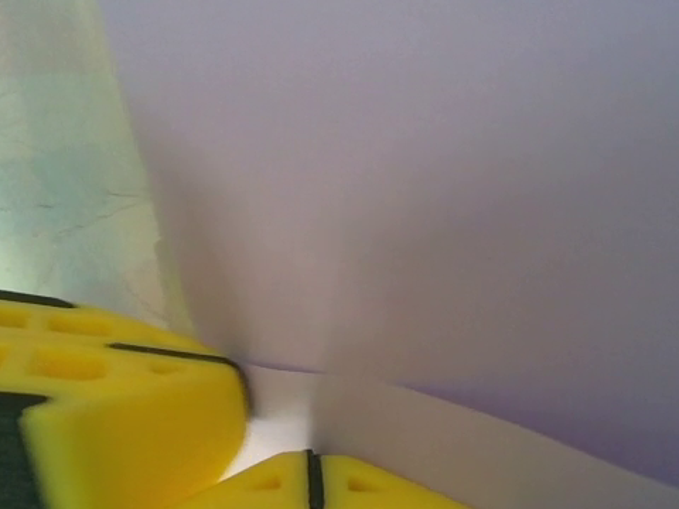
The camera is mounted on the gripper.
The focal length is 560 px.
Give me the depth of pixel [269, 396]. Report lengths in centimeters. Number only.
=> 9.7
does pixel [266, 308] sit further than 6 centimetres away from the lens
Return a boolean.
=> true
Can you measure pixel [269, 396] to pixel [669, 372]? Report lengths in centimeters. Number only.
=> 6.2
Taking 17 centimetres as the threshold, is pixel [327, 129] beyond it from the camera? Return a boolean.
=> false
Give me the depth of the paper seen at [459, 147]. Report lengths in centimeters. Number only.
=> 6.3
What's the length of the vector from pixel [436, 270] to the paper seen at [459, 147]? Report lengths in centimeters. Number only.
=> 1.5
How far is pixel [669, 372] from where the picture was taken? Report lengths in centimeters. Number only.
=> 5.7
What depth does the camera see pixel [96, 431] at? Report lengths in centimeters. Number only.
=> 6.7
